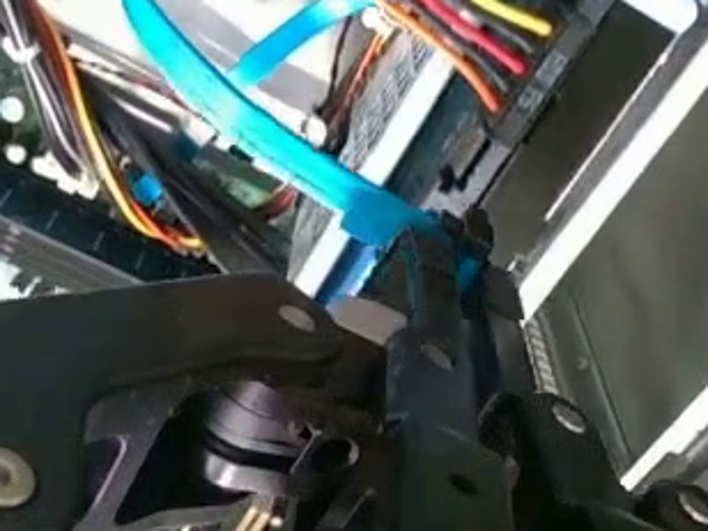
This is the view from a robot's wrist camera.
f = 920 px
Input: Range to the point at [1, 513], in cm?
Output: 6.7 cm
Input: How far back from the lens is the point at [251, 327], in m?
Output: 0.105 m
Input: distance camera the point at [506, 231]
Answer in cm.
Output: 17.9 cm
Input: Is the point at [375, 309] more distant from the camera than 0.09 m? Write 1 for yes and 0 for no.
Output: 1
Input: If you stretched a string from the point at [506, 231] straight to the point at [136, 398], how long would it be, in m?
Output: 0.105 m
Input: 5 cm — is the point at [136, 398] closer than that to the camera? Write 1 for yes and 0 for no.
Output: 0
